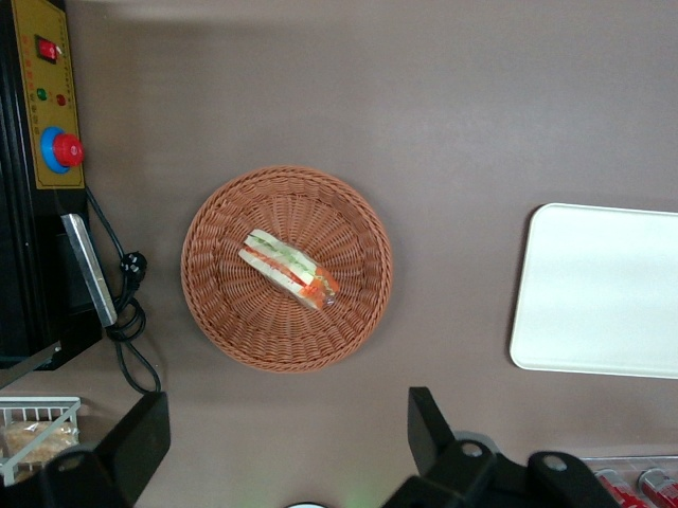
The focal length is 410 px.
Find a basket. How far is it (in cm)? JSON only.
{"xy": [255, 322], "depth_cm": 61.8}
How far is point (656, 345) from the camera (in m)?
0.657
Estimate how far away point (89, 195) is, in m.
0.590
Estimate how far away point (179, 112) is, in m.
0.585
